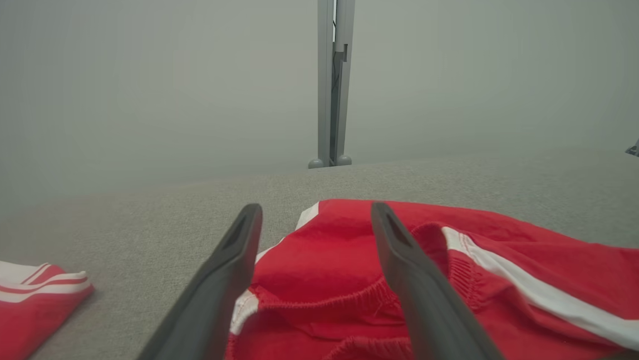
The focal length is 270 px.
- Which of the spot at pixel (550,188) and the spot at pixel (303,140) is at the front, depth-wise?
- the spot at pixel (550,188)
- depth of the spot at pixel (263,28)
- 54.4 cm
- Distance of the spot at pixel (377,106) from the lens?
- 67.8 cm
- How far is the spot at pixel (24,223) from me, looking through this camera?
- 31.4 cm
- Estimate how far from the lens the spot at pixel (162,100) is.
- 57.9 cm
- How far is the spot at pixel (89,196) from me, looking through this camera?
- 36.7 cm
- Between the spot at pixel (89,196) and the spot at pixel (377,106), what's the distance?
- 59.1 cm
- How far is the spot at pixel (162,100) located from the spot at pixel (550,188)?
- 69.7 cm
